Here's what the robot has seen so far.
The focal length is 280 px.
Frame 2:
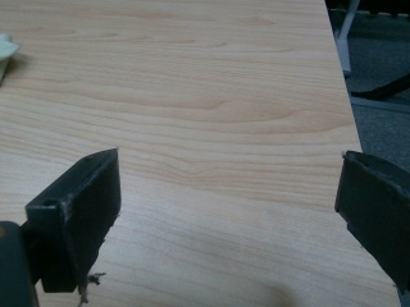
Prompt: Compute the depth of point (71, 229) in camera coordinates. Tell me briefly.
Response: Estimated at 6.5cm.

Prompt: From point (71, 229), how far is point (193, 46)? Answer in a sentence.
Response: My estimate is 24.6cm.

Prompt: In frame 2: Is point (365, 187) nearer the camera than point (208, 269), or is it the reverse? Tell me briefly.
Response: Point (365, 187).

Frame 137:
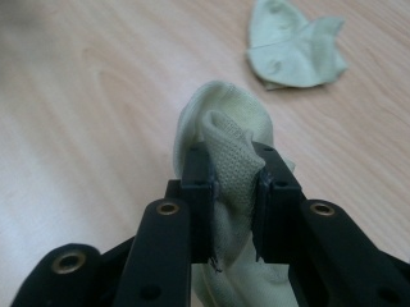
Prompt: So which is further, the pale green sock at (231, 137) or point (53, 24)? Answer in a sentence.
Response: Point (53, 24) is further away.

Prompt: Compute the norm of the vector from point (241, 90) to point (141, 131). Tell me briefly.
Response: Somewhere around 10.8cm.

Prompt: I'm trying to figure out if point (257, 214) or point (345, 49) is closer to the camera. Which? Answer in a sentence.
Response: Point (257, 214) is in front.

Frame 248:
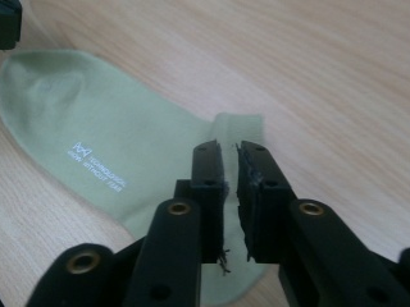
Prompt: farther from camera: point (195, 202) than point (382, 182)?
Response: no

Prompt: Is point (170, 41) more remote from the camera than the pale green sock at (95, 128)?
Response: yes

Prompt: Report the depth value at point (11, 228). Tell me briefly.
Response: Somewhere near 14.3cm.

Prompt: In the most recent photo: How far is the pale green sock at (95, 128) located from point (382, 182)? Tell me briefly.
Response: roughly 16.6cm

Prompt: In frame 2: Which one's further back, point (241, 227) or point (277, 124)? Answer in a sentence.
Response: Point (277, 124) is farther.

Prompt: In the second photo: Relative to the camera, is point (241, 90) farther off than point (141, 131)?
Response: no

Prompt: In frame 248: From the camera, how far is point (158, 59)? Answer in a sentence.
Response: Point (158, 59) sits about 19.1cm away.

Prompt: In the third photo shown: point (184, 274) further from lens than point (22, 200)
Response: no

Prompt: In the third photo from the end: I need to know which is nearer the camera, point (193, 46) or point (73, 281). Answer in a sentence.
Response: The nearer one is point (73, 281).

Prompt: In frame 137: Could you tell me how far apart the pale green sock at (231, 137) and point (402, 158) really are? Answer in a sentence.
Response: It's about 19.4cm.

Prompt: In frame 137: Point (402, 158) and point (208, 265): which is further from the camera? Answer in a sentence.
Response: It's point (402, 158).

